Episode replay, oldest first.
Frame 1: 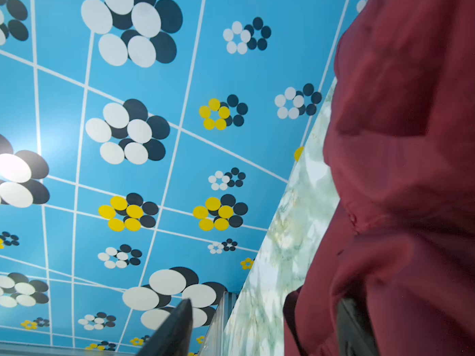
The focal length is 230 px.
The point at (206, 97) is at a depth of 349 mm.
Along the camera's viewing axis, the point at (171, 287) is 547 mm out.
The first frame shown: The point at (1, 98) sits 364 mm from the camera.
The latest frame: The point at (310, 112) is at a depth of 359 mm.
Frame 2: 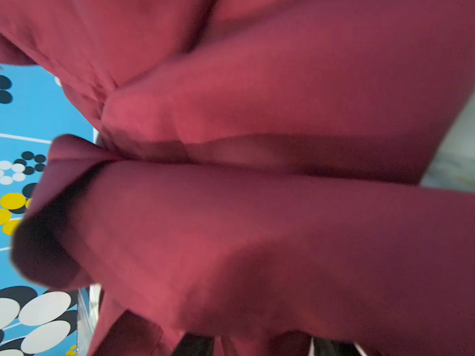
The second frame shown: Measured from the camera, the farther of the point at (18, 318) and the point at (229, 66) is the point at (18, 318).
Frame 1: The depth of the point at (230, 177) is 410 mm.
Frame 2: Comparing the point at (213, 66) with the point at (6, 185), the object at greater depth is the point at (6, 185).
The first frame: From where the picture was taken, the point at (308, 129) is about 371 mm away.
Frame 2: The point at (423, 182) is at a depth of 60 mm.
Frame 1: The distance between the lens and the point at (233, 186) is 418 mm.
